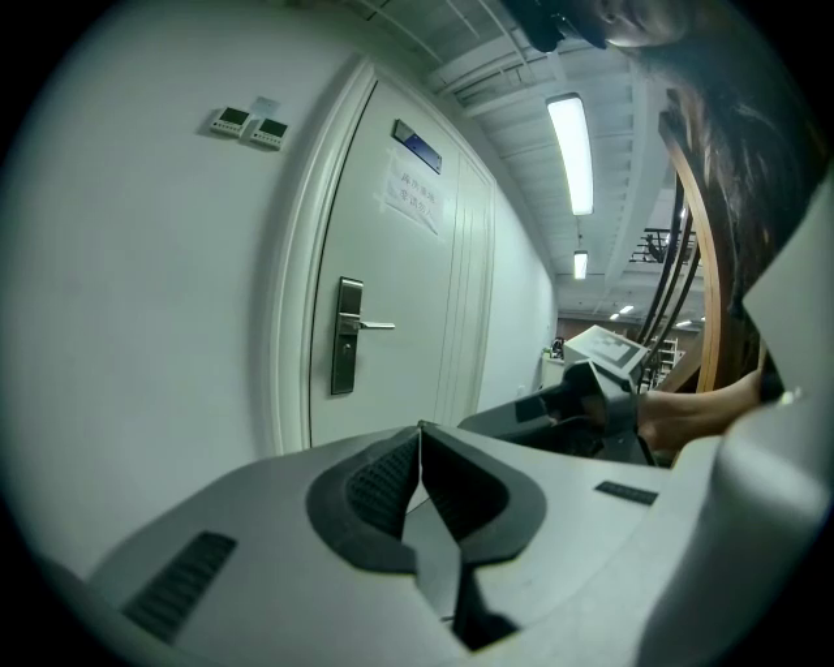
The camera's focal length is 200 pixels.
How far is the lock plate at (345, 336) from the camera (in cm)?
56.5
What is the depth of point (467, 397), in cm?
108.5
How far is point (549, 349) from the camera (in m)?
2.686
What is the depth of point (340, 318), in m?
0.507
